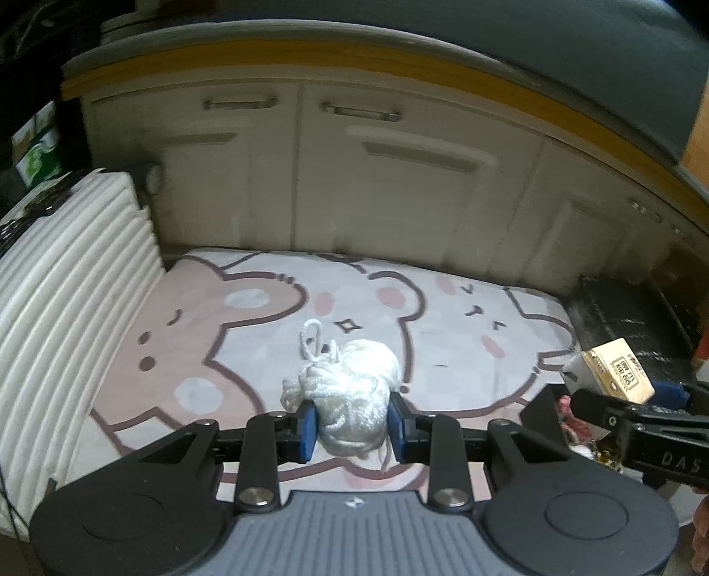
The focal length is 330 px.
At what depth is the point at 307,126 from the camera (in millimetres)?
390

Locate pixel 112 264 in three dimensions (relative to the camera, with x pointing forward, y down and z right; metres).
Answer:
(0.351, -0.080, -0.321)

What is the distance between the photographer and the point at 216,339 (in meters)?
0.413

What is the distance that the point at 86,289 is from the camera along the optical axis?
30.3 centimetres

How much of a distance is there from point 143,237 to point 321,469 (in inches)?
16.18

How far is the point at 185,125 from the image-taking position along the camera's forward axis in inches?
14.69

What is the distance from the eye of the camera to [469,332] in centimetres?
48.4

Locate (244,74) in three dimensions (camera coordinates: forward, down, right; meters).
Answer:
(0.316, -0.318, -0.140)

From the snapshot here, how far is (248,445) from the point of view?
0.082m

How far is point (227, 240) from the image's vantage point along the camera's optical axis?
1.755ft

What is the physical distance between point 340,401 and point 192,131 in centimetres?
46.2

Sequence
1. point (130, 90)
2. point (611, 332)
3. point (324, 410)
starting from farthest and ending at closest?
point (611, 332)
point (130, 90)
point (324, 410)

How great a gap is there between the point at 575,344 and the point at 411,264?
0.343 meters

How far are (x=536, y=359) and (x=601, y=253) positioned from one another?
0.917ft

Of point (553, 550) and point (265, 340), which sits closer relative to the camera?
point (553, 550)

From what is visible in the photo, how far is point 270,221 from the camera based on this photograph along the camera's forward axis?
0.510 m

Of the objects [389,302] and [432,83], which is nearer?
[432,83]

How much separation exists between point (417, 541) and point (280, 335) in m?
0.397

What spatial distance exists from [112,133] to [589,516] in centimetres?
63.4

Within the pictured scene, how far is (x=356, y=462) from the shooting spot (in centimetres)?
32.4

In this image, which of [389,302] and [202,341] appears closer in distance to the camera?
[202,341]

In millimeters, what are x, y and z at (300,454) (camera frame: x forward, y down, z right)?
(98, 41, -17)

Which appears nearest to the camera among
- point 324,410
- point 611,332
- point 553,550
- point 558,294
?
point 553,550
